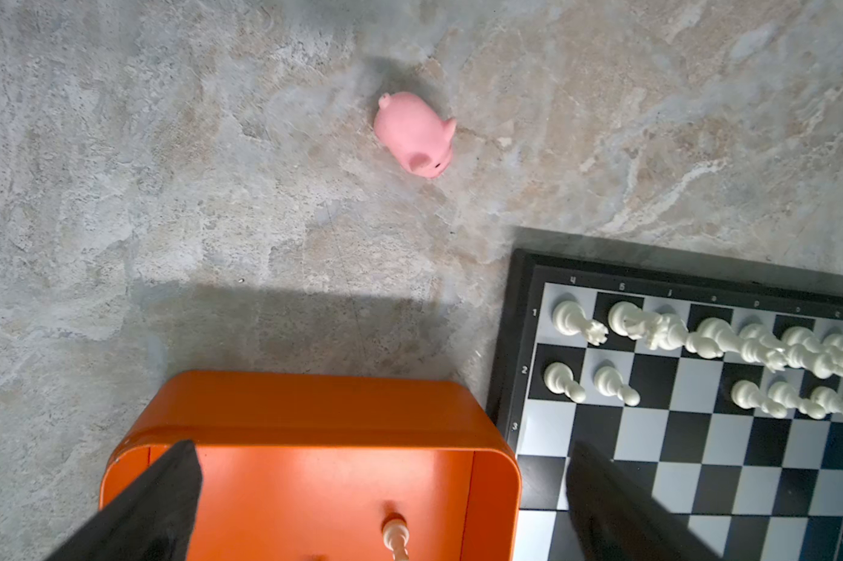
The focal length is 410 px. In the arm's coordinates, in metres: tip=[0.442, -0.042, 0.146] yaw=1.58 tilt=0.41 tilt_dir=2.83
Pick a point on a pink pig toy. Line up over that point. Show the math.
Pink pig toy: pixel (415, 133)
Going straight down, the gripper lands at: (345, 302)
Error right in the picture ≈ 0.034 m
Error up in the picture ≈ 0.085 m
Picture right, in the arm's axes = (cos(yaw), sin(yaw)) = (cos(1.58), sin(1.58)) = (-0.009, 1.000)
Picture up, in the arm's axes = (-sin(yaw), cos(yaw)) = (-1.000, -0.009)
Move = error right × picture right + error up × picture up = 0.034 × (-0.009, 1.000) + 0.085 × (-1.000, -0.009) = (-0.085, 0.033) m
Goal = tip + move = (0.442, -0.042) + (-0.085, 0.033) = (0.357, -0.009) m
Distance to move = √((-0.085)² + 0.033²) = 0.091 m
Lined up already (within 0.02 m)? 0.091 ≥ 0.02, so no
